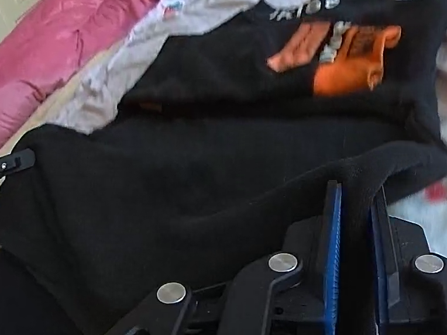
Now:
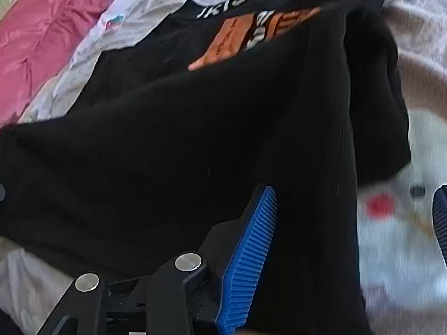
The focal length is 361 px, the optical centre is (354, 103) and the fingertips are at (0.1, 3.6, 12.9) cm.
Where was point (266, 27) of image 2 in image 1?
[343, 37]
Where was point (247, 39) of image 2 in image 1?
[323, 45]
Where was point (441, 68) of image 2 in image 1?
out of view
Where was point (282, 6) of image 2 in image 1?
[355, 19]
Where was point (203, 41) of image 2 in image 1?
[280, 39]
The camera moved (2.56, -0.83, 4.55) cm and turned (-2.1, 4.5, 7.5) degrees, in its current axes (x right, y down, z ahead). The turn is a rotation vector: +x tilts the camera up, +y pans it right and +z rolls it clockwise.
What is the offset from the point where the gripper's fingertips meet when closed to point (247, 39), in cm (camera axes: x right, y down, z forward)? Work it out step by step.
In image 1: (323, 45)
Lens distortion: too large to triangulate
Estimated depth ≈ 28.9 cm
Right of the camera ≈ -9.0 cm
Down from the camera ≈ -5.4 cm
Offset = (right, down, depth) - fingertips = (-9.0, -5.4, 28.9) - (0.1, 3.6, 12.9) = (-9.1, -9.0, 16.0) cm
Would closing now pinch that exact spot? no
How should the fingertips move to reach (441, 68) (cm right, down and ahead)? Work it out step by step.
In image 1: out of view, so can't triangulate
Estimated depth ≈ 19.1 cm
Right of the camera = (x - centre x) * depth / focal length = (441 - 354) * 19.1 / 361 = 4.6 cm
Down from the camera = (y - centre y) * depth / focal length = (68 - 103) * 19.1 / 361 = -1.9 cm
Offset = (right, down, depth) - fingertips = (4.6, -1.9, 19.1) - (0.1, 3.6, 12.9) = (4.5, -5.5, 6.2) cm
Would closing now pinch that exact spot? no
